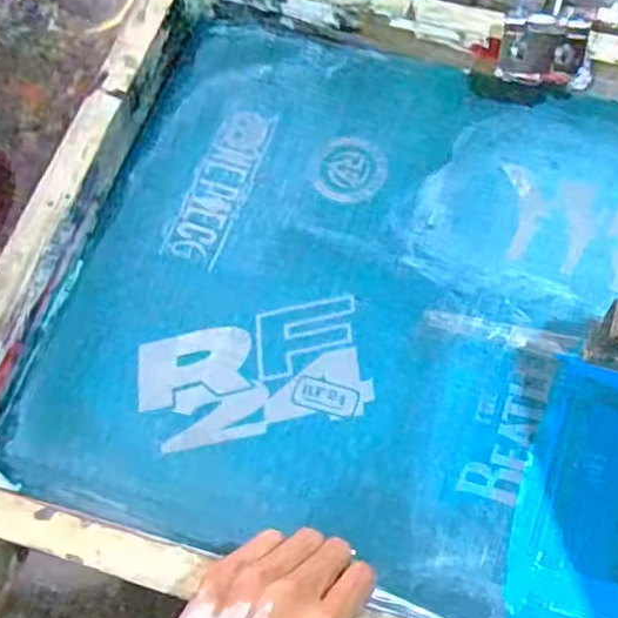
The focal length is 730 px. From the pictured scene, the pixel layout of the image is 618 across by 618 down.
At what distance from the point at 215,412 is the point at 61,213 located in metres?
0.174

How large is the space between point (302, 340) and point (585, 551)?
0.754 feet

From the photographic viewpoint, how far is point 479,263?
1.645 feet

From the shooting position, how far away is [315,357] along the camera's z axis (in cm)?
49.4

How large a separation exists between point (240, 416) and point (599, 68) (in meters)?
0.358

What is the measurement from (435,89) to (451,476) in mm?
298

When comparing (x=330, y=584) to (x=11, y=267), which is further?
(x=11, y=267)

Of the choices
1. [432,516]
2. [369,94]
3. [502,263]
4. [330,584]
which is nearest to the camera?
[330,584]

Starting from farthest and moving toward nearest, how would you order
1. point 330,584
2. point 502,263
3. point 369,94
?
point 369,94 > point 502,263 > point 330,584

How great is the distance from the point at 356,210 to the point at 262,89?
13.4 cm

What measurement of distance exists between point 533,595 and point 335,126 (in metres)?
0.367

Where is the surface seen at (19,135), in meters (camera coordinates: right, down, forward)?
(-0.219, -0.130, 0.623)

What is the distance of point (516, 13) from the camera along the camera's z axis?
1.699 feet

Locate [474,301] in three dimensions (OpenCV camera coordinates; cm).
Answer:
(11.6, -0.3, 48.9)

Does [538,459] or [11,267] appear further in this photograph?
[11,267]

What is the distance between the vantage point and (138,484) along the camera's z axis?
47.6 cm

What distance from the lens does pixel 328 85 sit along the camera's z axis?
0.585 m

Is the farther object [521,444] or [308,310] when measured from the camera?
[308,310]

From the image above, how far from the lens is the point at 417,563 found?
16.54 inches

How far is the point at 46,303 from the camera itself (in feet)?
1.741

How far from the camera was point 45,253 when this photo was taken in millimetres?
520

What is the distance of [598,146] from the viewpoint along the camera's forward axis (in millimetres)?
525

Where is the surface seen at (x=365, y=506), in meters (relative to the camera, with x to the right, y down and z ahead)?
(0.037, 0.125, 0.440)
